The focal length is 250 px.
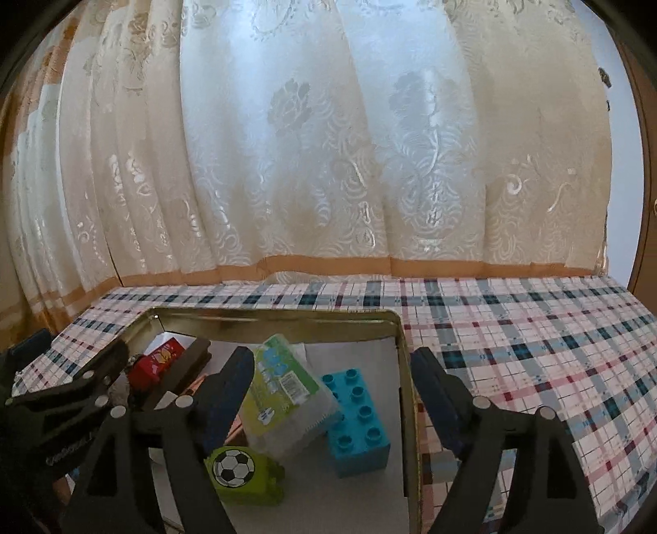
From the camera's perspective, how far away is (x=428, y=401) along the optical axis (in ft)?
0.28

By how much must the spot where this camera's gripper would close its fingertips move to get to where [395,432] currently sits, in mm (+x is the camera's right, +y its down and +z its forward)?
(44, 69, 23)

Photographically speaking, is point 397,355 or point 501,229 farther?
point 501,229

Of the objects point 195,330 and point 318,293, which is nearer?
point 195,330

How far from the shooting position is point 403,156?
0.29m

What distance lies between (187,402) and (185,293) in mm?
386

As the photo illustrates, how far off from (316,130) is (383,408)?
314mm

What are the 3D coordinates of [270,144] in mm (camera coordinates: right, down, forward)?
(-88, -202, 322)

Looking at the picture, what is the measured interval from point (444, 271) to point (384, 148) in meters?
0.20

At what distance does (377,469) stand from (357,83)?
1.267 feet

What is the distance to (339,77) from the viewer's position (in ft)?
0.77

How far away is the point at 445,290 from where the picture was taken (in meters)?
0.33

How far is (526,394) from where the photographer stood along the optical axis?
0.16 m

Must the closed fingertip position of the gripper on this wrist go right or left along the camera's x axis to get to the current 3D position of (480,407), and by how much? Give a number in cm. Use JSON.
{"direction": "right", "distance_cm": 4.8}

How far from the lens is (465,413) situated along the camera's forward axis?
6.5 centimetres

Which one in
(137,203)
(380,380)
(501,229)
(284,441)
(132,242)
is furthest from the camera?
(132,242)

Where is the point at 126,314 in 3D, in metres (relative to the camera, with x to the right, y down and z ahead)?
(-0.366, 0.056, 0.340)

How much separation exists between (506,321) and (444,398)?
0.25 meters

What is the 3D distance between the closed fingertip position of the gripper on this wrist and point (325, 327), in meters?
0.10

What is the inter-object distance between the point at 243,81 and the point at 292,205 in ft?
0.71

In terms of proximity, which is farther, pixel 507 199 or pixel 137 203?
pixel 137 203

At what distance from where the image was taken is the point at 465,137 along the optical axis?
0.25 metres

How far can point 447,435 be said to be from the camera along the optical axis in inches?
2.65

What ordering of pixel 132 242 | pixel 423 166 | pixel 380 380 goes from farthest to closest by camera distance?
1. pixel 132 242
2. pixel 423 166
3. pixel 380 380

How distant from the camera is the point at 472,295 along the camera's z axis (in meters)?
0.31

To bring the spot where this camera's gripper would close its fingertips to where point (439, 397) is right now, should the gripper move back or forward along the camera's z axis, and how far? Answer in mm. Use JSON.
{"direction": "back", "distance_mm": 52}

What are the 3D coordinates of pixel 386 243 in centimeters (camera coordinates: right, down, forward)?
(7.8, -5.6, 35.1)
